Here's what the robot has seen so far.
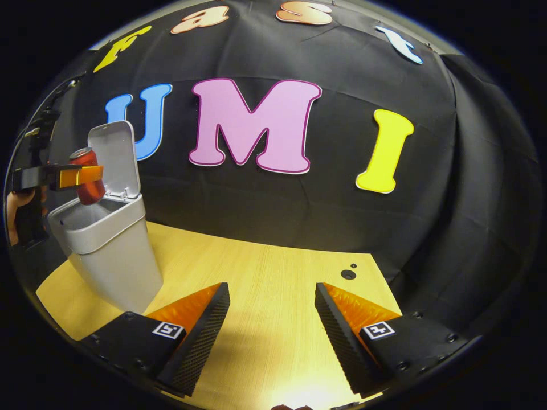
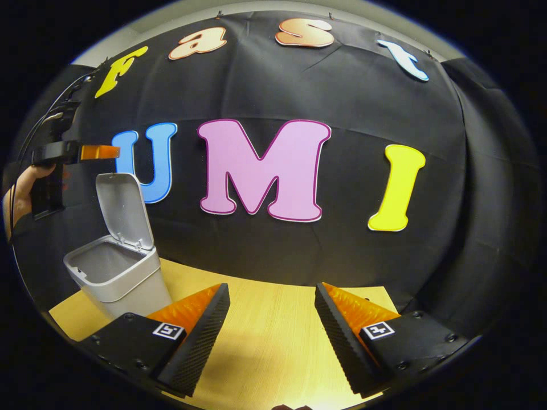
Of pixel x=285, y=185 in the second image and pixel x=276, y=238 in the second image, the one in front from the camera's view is pixel x=285, y=185 in the second image.
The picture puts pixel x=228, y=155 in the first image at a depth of 18.5 in.
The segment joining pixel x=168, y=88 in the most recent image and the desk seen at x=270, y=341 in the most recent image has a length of 35.1 in.
